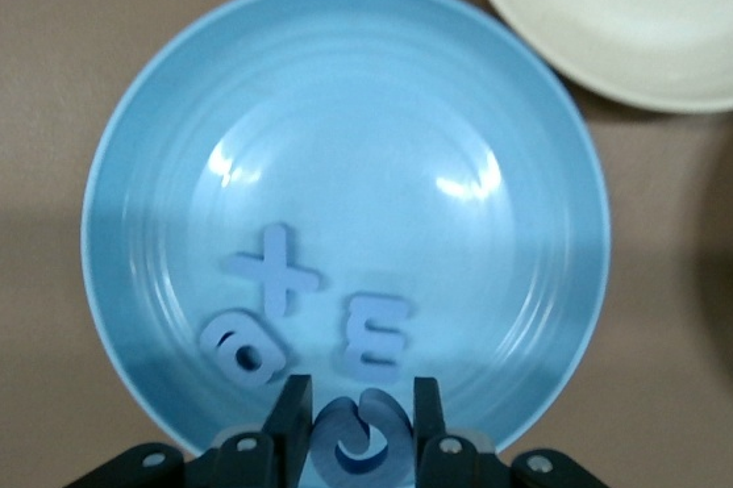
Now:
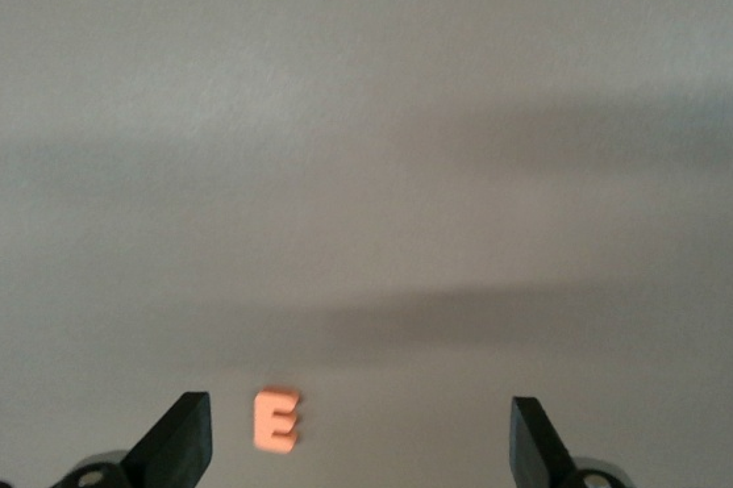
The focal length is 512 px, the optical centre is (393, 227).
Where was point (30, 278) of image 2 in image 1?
out of view
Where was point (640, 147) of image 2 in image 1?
out of view
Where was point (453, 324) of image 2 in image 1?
out of view
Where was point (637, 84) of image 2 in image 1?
out of view
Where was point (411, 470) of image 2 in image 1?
out of view
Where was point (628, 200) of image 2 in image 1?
out of view
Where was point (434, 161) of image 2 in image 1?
out of view
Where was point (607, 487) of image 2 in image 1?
on the gripper
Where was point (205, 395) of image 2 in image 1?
on the gripper
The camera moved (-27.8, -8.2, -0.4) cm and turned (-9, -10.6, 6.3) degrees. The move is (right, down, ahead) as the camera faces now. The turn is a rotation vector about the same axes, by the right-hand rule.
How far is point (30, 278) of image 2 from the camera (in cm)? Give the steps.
Match in image 1: out of view, so can't triangulate
Estimated depth: about 26.2 cm
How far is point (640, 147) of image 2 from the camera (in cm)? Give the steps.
Match in image 1: out of view, so can't triangulate
Estimated depth: about 21.9 cm
